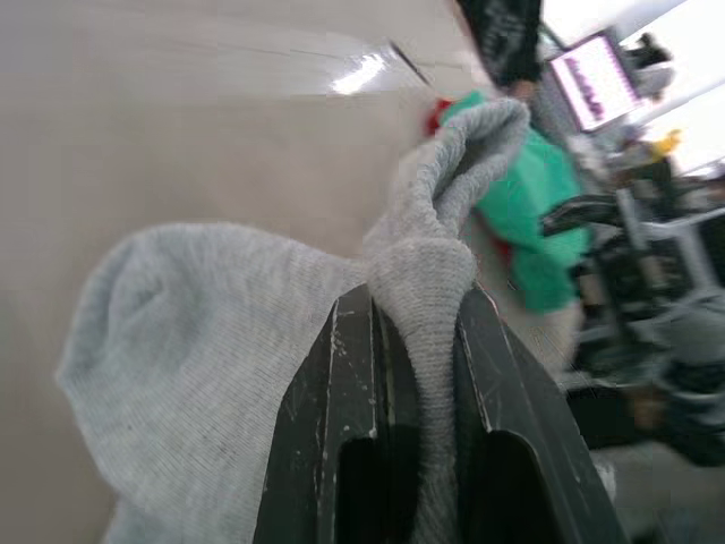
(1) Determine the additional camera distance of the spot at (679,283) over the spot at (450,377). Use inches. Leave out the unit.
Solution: 6.8
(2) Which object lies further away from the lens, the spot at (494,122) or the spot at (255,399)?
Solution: spot at (494,122)
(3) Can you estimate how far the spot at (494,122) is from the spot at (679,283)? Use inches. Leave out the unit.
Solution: 7.3
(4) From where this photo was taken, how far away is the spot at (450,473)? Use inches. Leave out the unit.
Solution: 2.5
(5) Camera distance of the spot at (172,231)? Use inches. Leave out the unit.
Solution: 4.5
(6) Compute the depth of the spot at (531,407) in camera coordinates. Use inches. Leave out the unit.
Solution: 2.3
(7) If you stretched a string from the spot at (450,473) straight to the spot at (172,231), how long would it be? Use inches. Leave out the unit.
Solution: 3.5
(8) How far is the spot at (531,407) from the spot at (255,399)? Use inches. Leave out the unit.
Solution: 2.4
